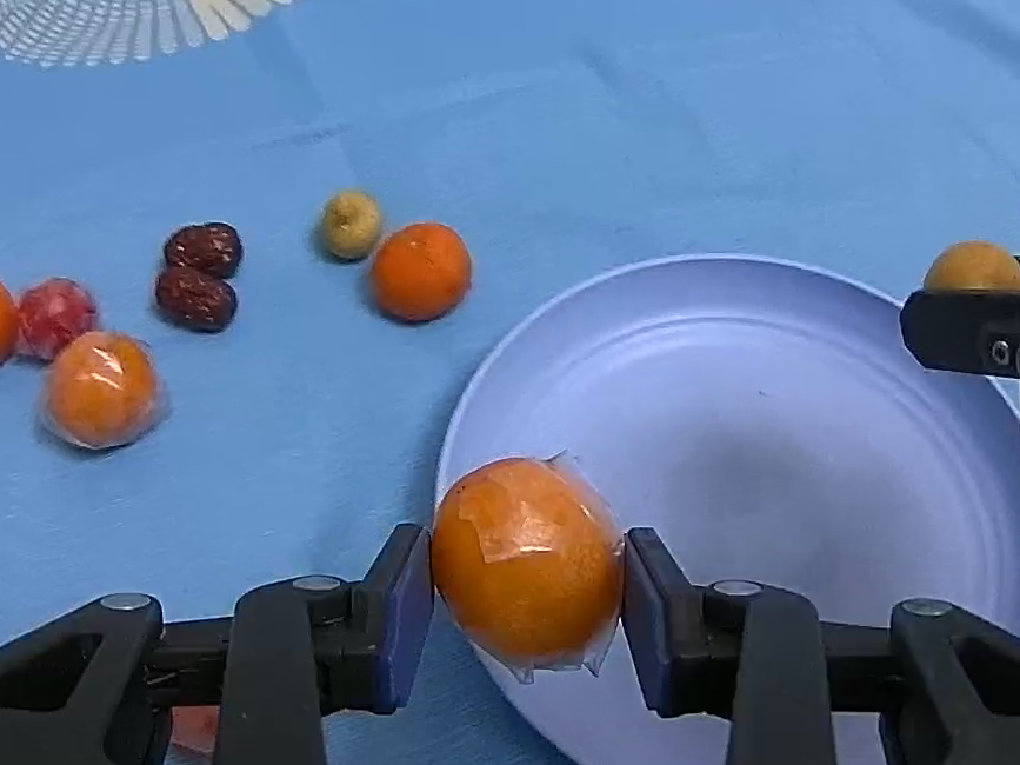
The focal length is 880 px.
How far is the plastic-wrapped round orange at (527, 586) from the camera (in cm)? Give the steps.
Real size: about 3.7 cm
Opposite edges: (515, 458), (536, 665)
Apparent size = sqrt((536 - 515)^2 + (665 - 458)^2) = 208 px
Depth = focal length * real size / apparent size = 880 * 3.7 / 208 = 15.7 cm
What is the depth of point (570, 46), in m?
0.438
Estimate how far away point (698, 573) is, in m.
0.254
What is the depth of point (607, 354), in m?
0.299
